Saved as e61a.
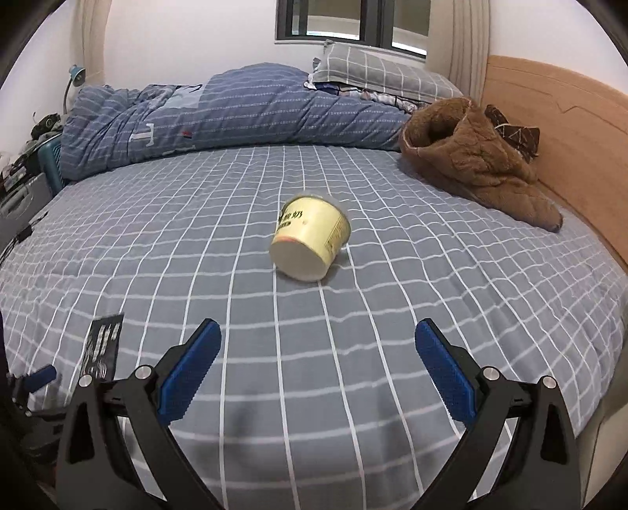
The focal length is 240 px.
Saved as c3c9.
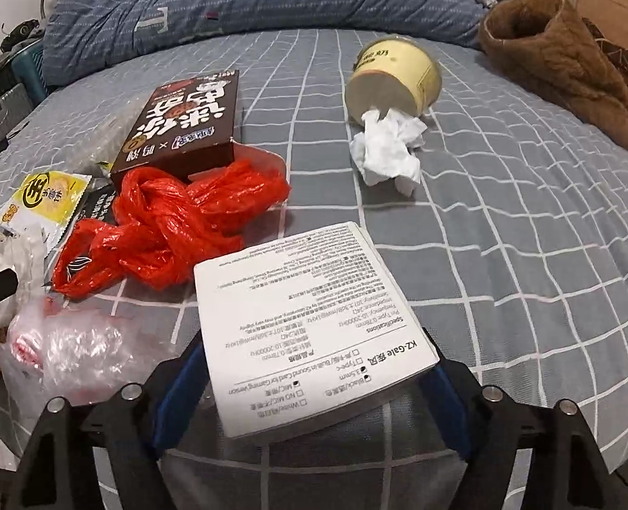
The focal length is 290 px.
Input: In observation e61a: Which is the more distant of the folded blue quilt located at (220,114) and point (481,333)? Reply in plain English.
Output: Ranking the folded blue quilt located at (220,114) and point (481,333) by depth, the farther comes out as the folded blue quilt located at (220,114).
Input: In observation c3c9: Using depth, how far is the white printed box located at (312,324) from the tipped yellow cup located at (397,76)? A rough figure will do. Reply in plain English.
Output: A straight line from the white printed box located at (312,324) to the tipped yellow cup located at (397,76) would be 8 inches long.
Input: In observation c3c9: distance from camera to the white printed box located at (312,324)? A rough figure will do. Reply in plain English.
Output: Judging by eye, the white printed box located at (312,324) is 4 inches from the camera.
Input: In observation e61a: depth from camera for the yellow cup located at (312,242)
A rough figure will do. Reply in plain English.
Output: The distance between the lens and the yellow cup located at (312,242) is 9 inches.
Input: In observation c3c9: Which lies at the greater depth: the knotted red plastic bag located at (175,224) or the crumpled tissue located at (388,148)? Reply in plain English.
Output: Of the knotted red plastic bag located at (175,224) and the crumpled tissue located at (388,148), the one with the larger depth is the crumpled tissue.
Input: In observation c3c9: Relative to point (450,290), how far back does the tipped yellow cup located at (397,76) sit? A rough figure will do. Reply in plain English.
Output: The tipped yellow cup located at (397,76) is more remote from the camera than point (450,290) by 2 inches.
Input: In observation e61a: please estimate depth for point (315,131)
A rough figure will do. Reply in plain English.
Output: The camera is separated from point (315,131) by 28 inches.
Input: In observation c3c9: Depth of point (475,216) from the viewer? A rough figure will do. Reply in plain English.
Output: From where the picture was taken, point (475,216) is about 7 inches away.
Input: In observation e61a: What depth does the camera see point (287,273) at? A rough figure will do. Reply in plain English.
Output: Seen from the camera, point (287,273) lies at a depth of 11 inches.
